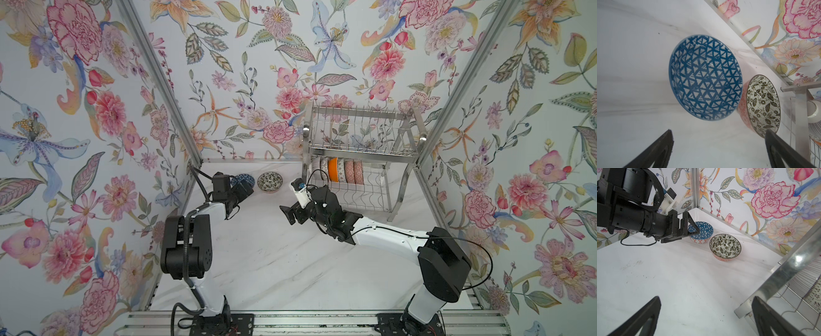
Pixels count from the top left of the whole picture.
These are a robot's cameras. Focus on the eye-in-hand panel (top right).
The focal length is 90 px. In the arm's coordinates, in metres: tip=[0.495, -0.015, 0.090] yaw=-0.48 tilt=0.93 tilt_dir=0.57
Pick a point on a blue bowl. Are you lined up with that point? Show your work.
Blue bowl: pixel (704, 77)
Where the gripper would land if it went straight down: (691, 127)
Gap right in the picture ≈ 0.014 m
Gap up in the picture ≈ 0.081 m
Picture right, in the arm's axes = (cos(yaw), sin(yaw)) = (cos(-0.48), sin(-0.48)) = (0.887, -0.462)
Picture up, in the arm's axes = (-sin(yaw), cos(yaw)) = (0.462, 0.887)
Move = gap right × picture right + gap up × picture up = 0.014 × (0.887, -0.462) + 0.081 × (0.462, 0.887) = (0.050, 0.065) m
New position = tip + move = (0.495, -0.015) + (0.050, 0.065) = (0.545, 0.050) m
Distance to move = √(0.050² + 0.065²) = 0.082 m
Lined up (within 0.02 m)? 0.082 ≥ 0.02, so no
